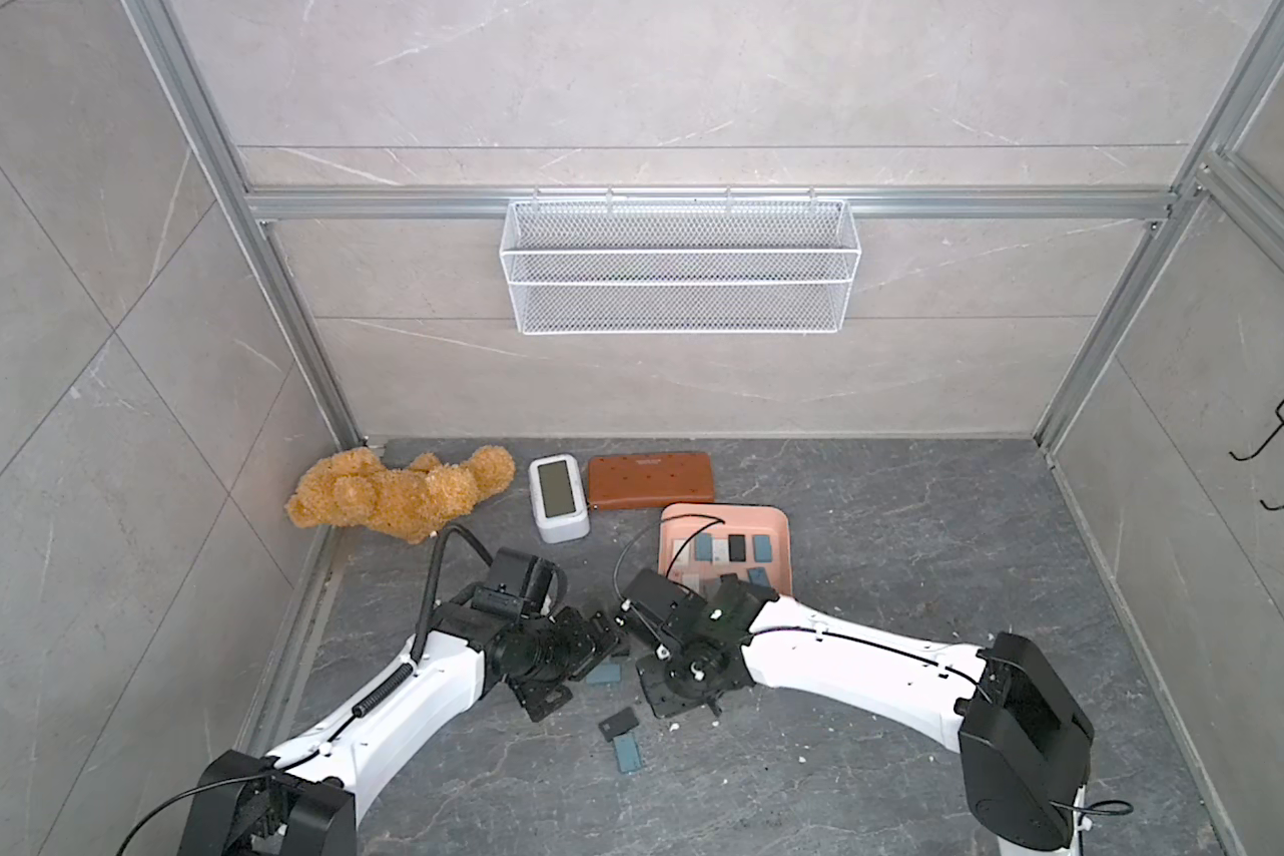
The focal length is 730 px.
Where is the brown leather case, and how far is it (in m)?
(614, 481), 1.148 m
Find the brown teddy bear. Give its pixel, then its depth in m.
(415, 501), 1.007 m
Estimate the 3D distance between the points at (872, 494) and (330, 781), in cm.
91.3
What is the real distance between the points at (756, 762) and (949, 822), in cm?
23.1
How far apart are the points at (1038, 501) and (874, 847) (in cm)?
62.4
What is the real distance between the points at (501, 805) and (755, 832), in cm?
29.8
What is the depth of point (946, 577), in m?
1.068
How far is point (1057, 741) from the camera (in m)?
0.512
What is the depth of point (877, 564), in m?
1.081
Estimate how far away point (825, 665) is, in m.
0.556
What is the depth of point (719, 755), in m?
0.895
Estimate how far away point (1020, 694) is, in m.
0.535
